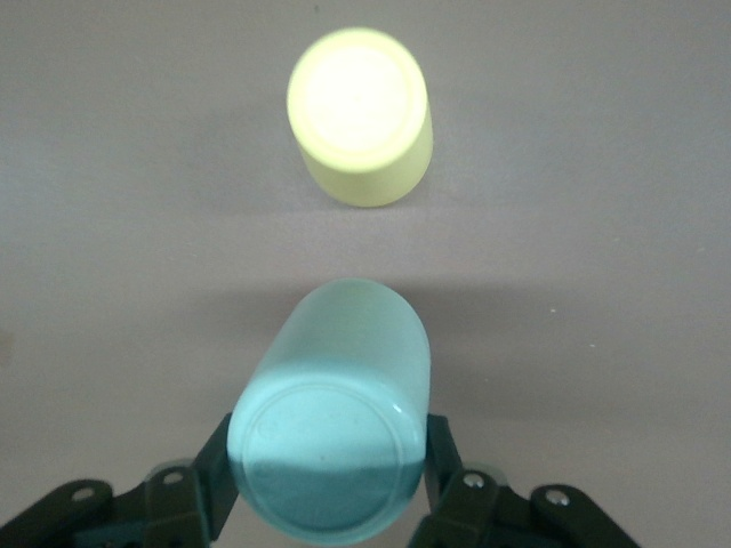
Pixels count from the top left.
point 223,392 depth from viewpoint: 278 mm
point 321,107 rearward offset from point 442,432: 36 mm
depth of point 24,387: 284 mm
